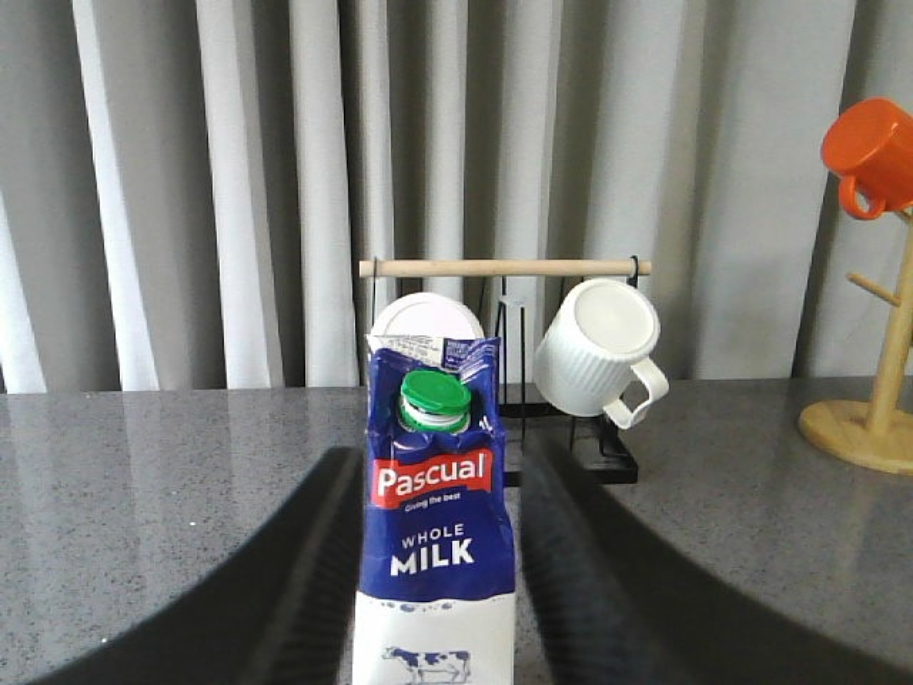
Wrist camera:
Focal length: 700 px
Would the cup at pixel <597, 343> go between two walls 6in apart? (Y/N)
Y
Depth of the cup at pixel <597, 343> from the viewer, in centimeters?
53
